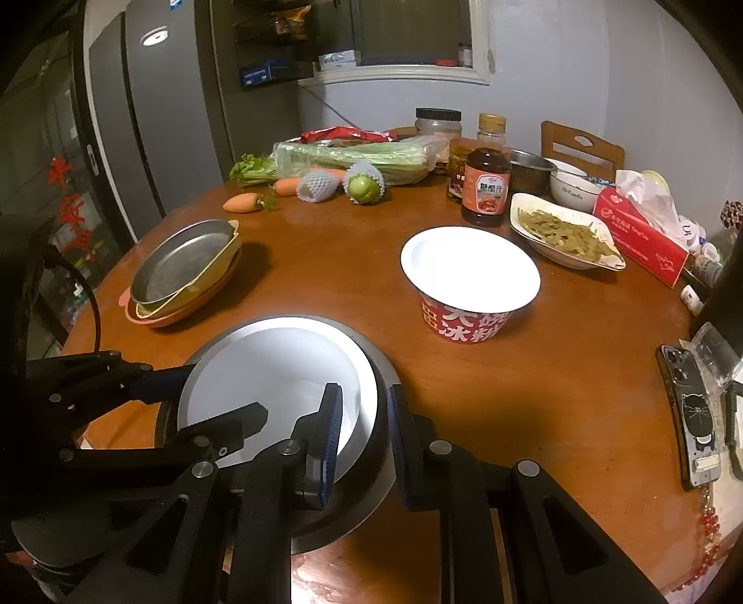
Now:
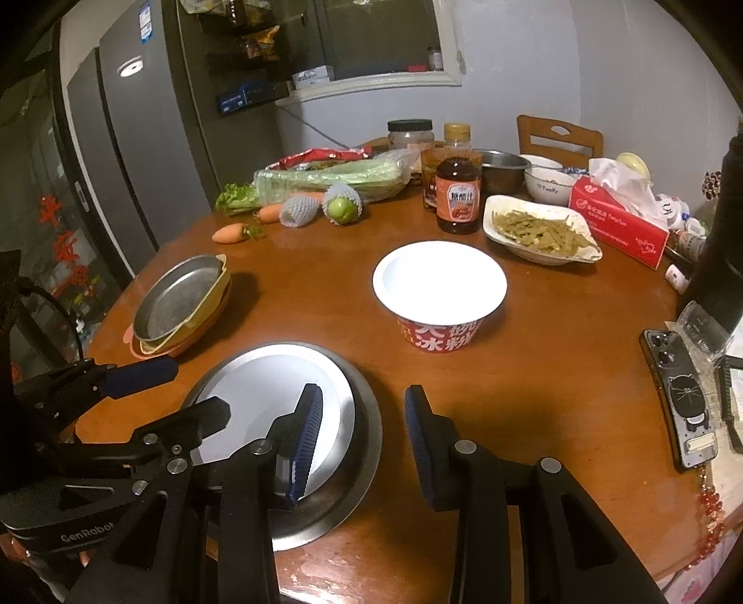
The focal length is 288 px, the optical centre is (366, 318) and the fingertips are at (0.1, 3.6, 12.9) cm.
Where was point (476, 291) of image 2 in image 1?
[508, 282]
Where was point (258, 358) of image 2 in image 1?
[267, 329]
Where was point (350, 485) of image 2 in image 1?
[371, 482]
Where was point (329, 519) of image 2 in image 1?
[344, 520]
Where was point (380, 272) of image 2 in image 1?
[408, 250]
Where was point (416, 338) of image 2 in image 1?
[442, 324]
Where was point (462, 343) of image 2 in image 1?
[488, 336]
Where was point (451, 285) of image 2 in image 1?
[480, 274]
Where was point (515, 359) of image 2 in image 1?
[538, 359]
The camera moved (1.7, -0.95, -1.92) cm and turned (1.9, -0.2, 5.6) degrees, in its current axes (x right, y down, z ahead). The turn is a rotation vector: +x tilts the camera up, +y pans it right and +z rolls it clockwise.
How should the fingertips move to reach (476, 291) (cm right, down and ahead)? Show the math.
In image 1: (508, 282)
Lens distortion: too large to triangulate
Depth ≈ 23.3 cm
Right of the camera ≈ 9.4 cm
Down from the camera ≈ -2.3 cm
From the fingertips = (right, down, depth) − fingertips = (9.4, -2.3, 23.3) − (0.1, 3.6, 12.9) = (9.3, -5.9, 10.4) cm
Between the fingers? no
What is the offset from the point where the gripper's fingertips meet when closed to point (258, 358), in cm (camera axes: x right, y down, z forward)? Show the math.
In image 1: (267, 329)
Lens distortion: too large to triangulate
Depth ≈ 18.5 cm
Right of the camera ≈ -7.3 cm
Down from the camera ≈ 2.7 cm
From the fingertips = (right, down, depth) − fingertips = (-7.3, 2.7, 18.5) − (0.1, 3.6, 12.9) = (-7.4, -0.9, 5.6) cm
Between the fingers? no
